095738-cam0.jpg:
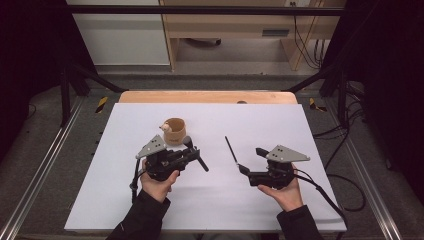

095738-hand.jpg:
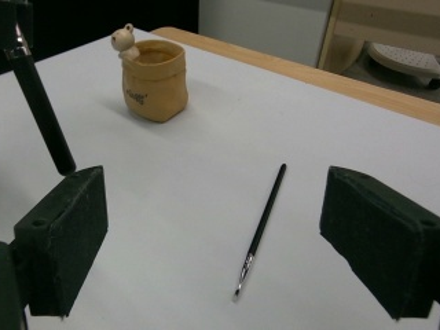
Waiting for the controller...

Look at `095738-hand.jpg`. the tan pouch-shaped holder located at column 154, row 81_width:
7 cm
